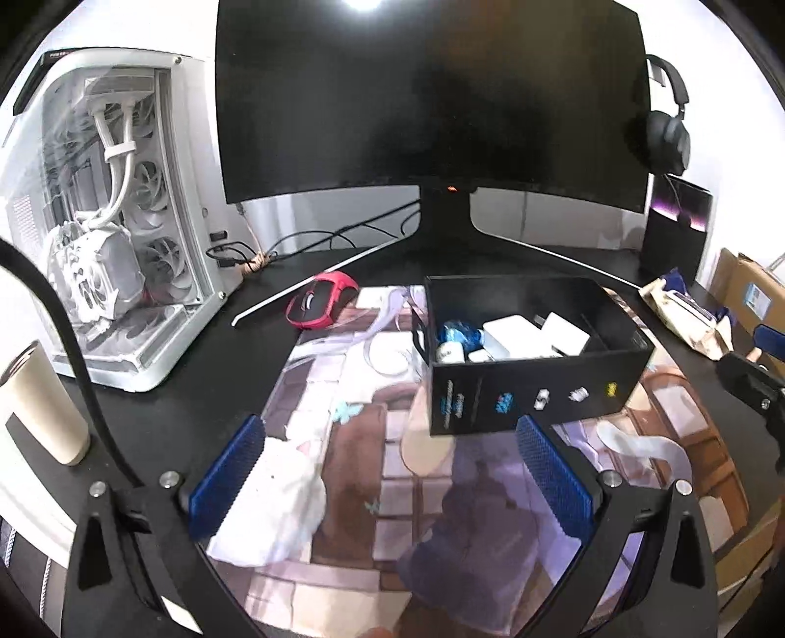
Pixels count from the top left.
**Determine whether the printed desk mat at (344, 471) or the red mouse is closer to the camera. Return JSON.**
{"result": "printed desk mat"}

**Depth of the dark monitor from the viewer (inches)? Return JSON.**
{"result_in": 10.3}

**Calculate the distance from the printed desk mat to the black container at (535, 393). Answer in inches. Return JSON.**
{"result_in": 5.5}

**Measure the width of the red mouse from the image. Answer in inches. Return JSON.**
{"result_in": 2.2}

